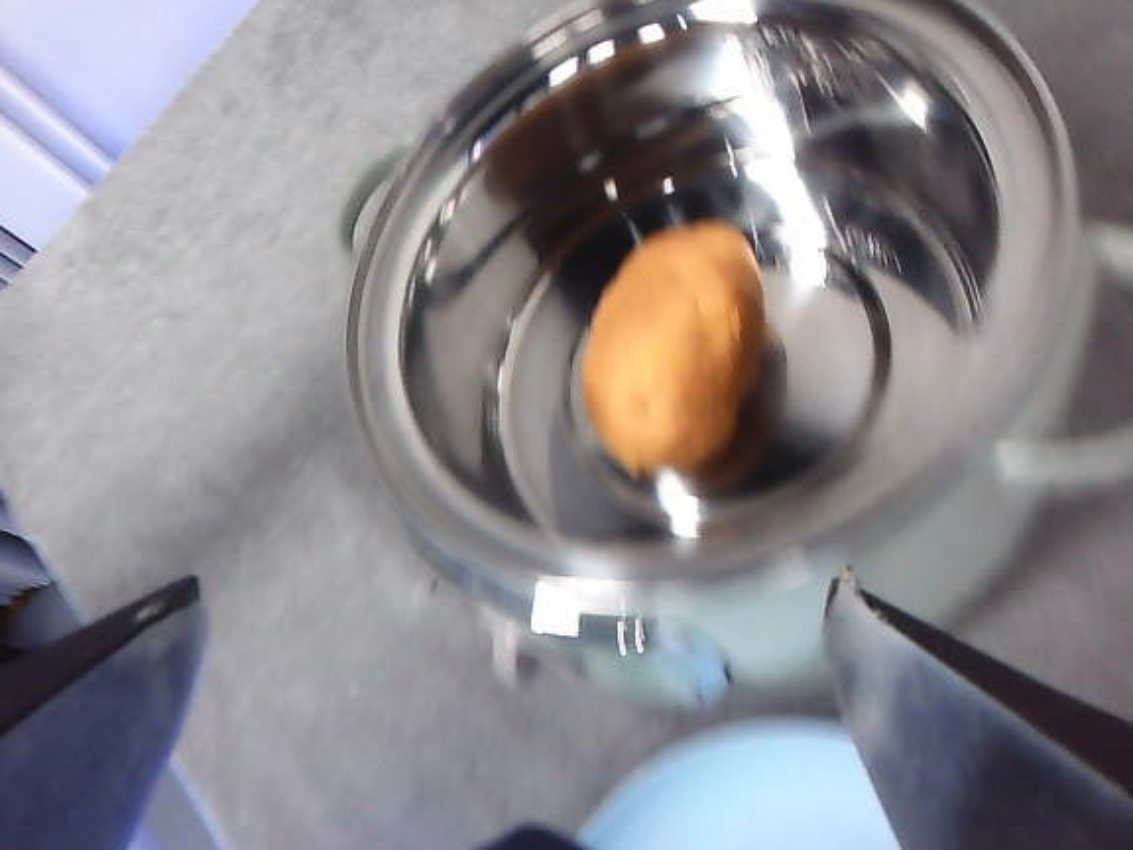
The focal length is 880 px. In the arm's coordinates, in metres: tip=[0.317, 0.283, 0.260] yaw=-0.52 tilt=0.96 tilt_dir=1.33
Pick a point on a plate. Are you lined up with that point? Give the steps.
Plate: pixel (760, 827)
Spot straight below the gripper: (751, 812)
Offset right in the picture: about 0.002 m
Offset up in the picture: about -0.004 m
Picture right, in the arm's axes = (cos(yaw), sin(yaw)) = (cos(-0.52), sin(-0.52)) = (0.868, -0.497)
Picture up, in the arm's axes = (-sin(yaw), cos(yaw)) = (0.497, 0.868)
Move = offset right * picture right + offset up * picture up = 0.002 * (0.868, -0.497) + (-0.004) * (0.497, 0.868) = (0.000, -0.004) m
New position = tip + move = (0.317, 0.283) + (0.000, -0.004) = (0.317, 0.279) m
Distance to move = sqrt(0.000^2 + (-0.004)^2) = 0.004 m
Lined up (within 0.02 m)? 0.004 < 0.02, so yes
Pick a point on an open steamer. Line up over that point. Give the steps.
Open steamer: pixel (467, 532)
Spot straight below the gripper: (751, 812)
Offset right in the picture: about -0.059 m
Offset up in the picture: about 0.067 m
Picture right, in the arm's axes = (cos(yaw), sin(yaw)) = (cos(-0.52), sin(-0.52)) = (0.868, -0.497)
Picture up, in the arm's axes = (-sin(yaw), cos(yaw)) = (0.497, 0.868)
Move = offset right * picture right + offset up * picture up = -0.059 * (0.868, -0.497) + 0.067 * (0.497, 0.868) = (-0.018, 0.087) m
New position = tip + move = (0.317, 0.283) + (-0.018, 0.087) = (0.299, 0.370) m
Distance to move = sqrt((-0.018)^2 + 0.087^2) = 0.089 m
Lined up already (within 0.02 m)? 0.089 >= 0.02, so no
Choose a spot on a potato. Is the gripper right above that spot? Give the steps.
Potato: pixel (671, 347)
Spot straight below the gripper: (751, 812)
Offset right in the picture: about 0.006 m (as if seen from straight overhead; perspective puts the point's pixel left of the landing spot)
Offset up in the picture: about 0.135 m
Picture right, in the arm's axes = (cos(yaw), sin(yaw)) = (cos(-0.52), sin(-0.52)) = (0.868, -0.497)
Picture up, in the arm's axes = (-sin(yaw), cos(yaw)) = (0.497, 0.868)
Move = offset right * picture right + offset up * picture up = 0.006 * (0.868, -0.497) + 0.135 * (0.497, 0.868) = (0.072, 0.114) m
New position = tip + move = (0.317, 0.283) + (0.072, 0.114) = (0.389, 0.397) m
Distance to move = sqrt(0.072^2 + 0.114^2) = 0.135 m
Lined up (within 0.02 m)? 0.135 >= 0.02, so no
